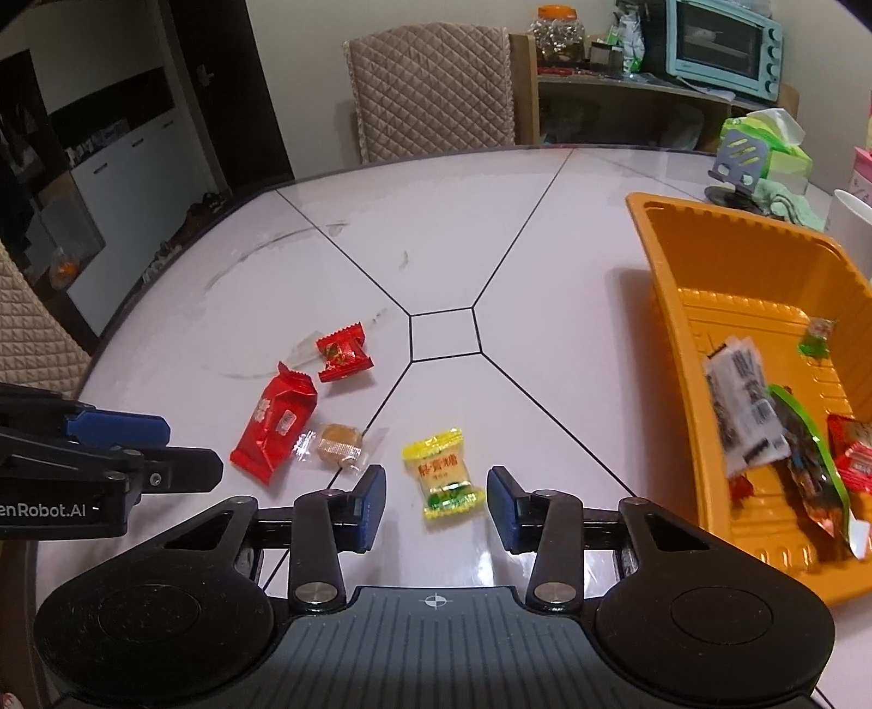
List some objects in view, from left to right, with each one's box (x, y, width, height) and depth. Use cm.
- red snack packet: [230, 362, 87, 122], 21.3 cm
- red snack packet: [316, 322, 57, 61], 24.7 cm
- beige quilted chair: [343, 23, 175, 140], 88.6 cm
- yellow candy packet: [402, 428, 83, 91], 19.8 cm
- white snack packet: [705, 337, 85, 142], 13.9 cm

